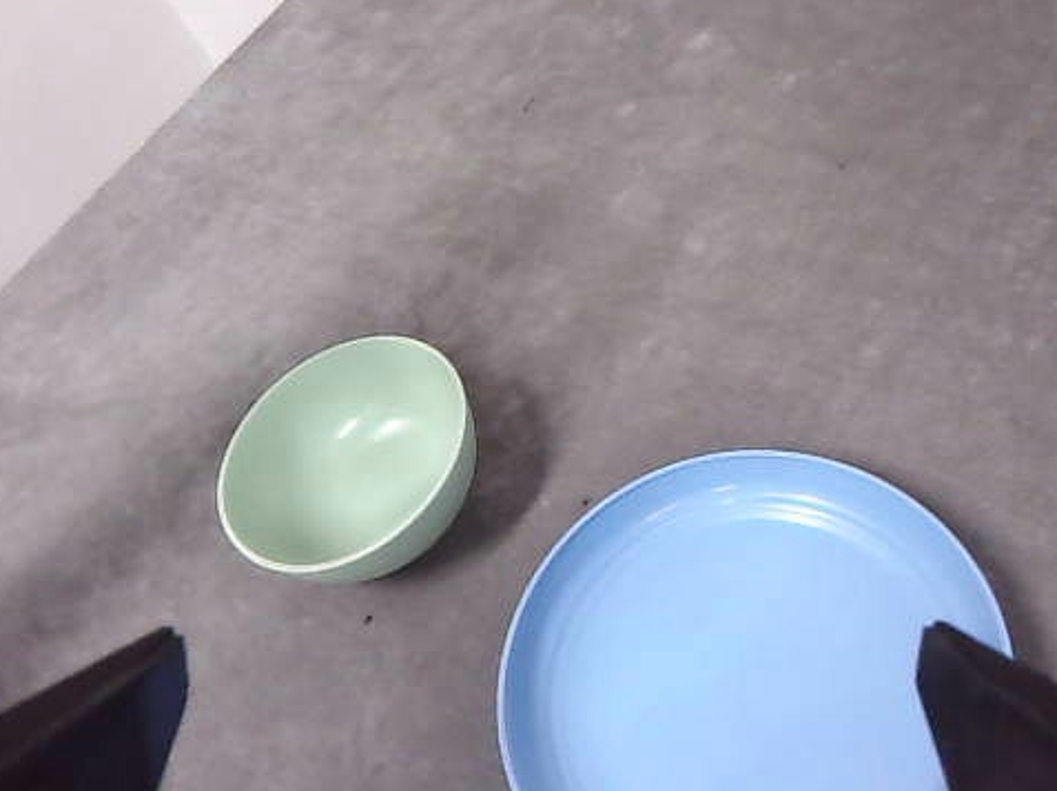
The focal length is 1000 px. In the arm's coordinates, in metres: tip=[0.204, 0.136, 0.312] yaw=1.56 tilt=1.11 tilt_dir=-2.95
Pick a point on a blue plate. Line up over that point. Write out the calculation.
Blue plate: at (723, 774)
Going straight down, the gripper lands: below the picture
Error right in the picture ~ -0.039 m
Error up in the picture ~ 0.089 m
Picture right, in the arm's axes = (cos(yaw), sin(yaw)) = (cos(1.56), sin(1.56)) = (0.011, 1.000)
Picture up, in the arm's axes = (-sin(yaw), cos(yaw)) = (-1.000, 0.011)
Move = error right * picture right + error up * picture up = -0.039 * (0.011, 1.000) + 0.089 * (-1.000, 0.011) = (-0.089, -0.038) m
Goal = tip + move = (0.204, 0.136) + (-0.089, -0.038) = (0.115, 0.098) m
Length of the move = sqrt((-0.089)**2 + (-0.038)**2) = 0.097 m
Lined up before the move (within 0.02 m)? 0.097 >= 0.02, so no
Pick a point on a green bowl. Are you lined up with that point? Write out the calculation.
Green bowl: at (349, 464)
Going straight down, the gripper lands: below the picture
Error right in the picture ~ -0.226 m
Error up in the picture ~ 0.278 m
Picture right, in the arm's axes = (cos(yaw), sin(yaw)) = (cos(1.56), sin(1.56)) = (0.011, 1.000)
Picture up, in the arm's axes = (-sin(yaw), cos(yaw)) = (-1.000, 0.011)
Move = error right * picture right + error up * picture up = -0.226 * (0.011, 1.000) + 0.278 * (-1.000, 0.011) = (-0.280, -0.223) m
Goal = tip + move = (0.204, 0.136) + (-0.280, -0.223) = (-0.076, -0.087) m
Length of the move = sqrt((-0.280)**2 + (-0.223)**2) = 0.358 m
Lined up (within 0.02 m)? 0.358 >= 0.02, so no
